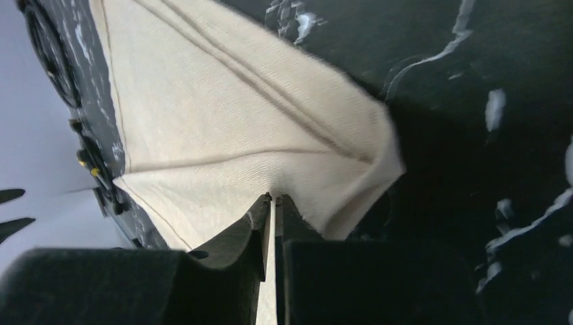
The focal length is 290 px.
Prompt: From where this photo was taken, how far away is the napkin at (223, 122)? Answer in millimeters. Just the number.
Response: 165

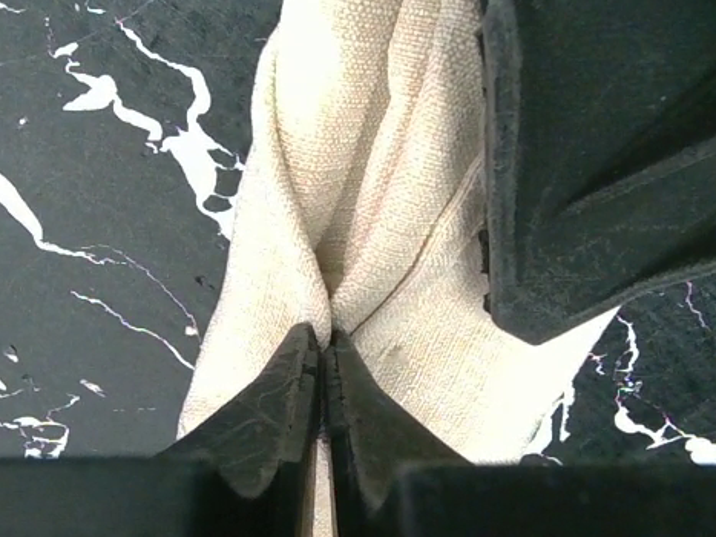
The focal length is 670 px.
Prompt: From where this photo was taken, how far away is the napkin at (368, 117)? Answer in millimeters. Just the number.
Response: 134

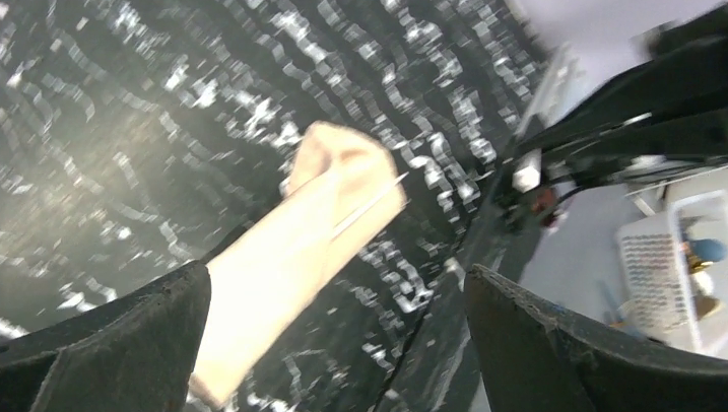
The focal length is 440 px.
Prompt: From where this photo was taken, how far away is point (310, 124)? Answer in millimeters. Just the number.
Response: 438

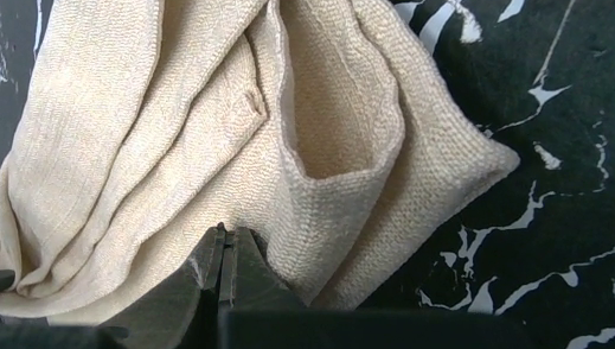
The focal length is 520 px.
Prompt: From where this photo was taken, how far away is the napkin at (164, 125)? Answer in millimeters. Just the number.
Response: 158

